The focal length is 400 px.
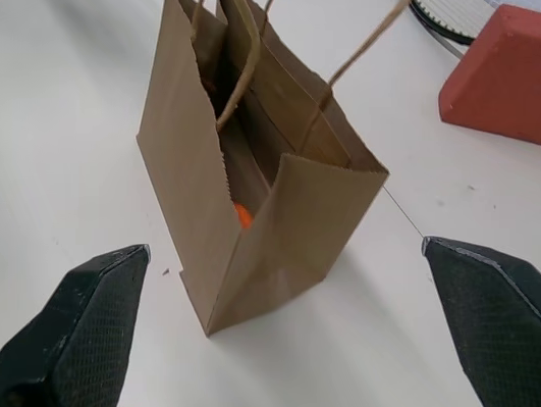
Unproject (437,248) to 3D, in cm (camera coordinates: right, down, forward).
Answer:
(4.0, 1.1, 9.8)

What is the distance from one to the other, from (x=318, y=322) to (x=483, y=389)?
224 mm

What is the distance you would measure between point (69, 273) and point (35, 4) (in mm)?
485

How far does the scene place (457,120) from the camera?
1.614 ft

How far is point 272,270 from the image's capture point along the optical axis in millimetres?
255

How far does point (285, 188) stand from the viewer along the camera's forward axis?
7.67 inches

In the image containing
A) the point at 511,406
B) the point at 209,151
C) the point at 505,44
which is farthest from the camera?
the point at 505,44

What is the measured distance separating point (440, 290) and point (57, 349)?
0.083 meters

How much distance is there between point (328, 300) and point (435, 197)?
174 millimetres

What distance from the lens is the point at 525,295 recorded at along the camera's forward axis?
2.73 inches

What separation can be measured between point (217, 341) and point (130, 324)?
0.206 meters

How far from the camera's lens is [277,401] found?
0.262m

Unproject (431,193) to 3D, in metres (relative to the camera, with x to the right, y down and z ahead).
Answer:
(0.160, -0.010, 0.408)

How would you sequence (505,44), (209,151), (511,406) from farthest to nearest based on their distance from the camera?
(505,44), (209,151), (511,406)

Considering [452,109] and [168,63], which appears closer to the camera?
[168,63]

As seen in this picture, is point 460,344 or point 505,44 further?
point 505,44

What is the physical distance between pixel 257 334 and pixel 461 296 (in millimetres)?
216

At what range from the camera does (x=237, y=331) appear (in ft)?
0.940

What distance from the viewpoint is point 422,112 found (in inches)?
18.26

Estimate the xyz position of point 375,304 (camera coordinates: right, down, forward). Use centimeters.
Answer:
(8.1, 7.8, 31.3)

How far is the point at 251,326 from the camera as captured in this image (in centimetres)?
28.8

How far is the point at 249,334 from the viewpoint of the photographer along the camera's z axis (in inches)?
11.24

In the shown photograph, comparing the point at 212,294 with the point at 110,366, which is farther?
the point at 212,294
